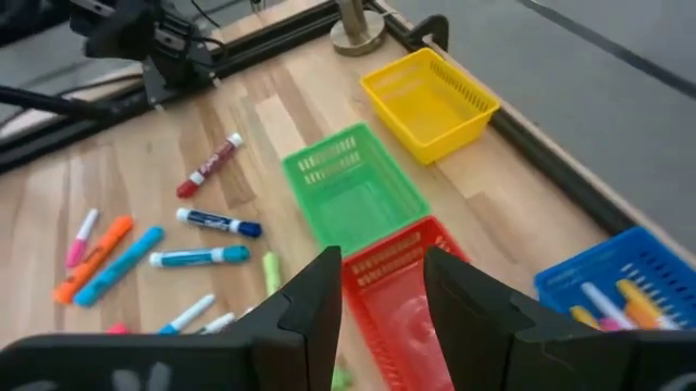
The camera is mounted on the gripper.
deeper object, point [566, 305] vs point [73, 263]: point [73, 263]
measured depth of point [357, 129] (cm): 42
point [319, 229] distance to camera (cm): 36
lens-to-point [54, 248] distance (cm): 47
real distance point [612, 275] to point [54, 248] (cm): 66
dist point [464, 354] to point [73, 263] (cm): 53
depth offset point [612, 275] relative to point [464, 354] (cm): 25
